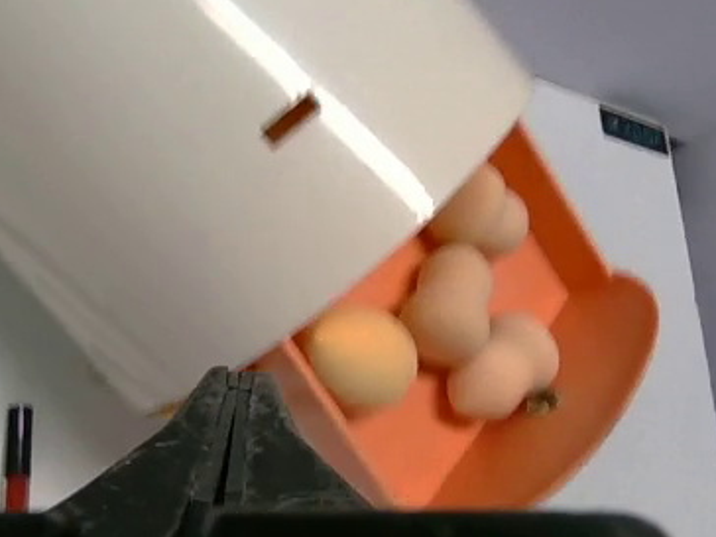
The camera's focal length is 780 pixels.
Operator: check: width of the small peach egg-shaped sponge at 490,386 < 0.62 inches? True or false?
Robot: false
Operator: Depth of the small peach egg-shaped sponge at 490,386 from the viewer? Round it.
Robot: 33 centimetres
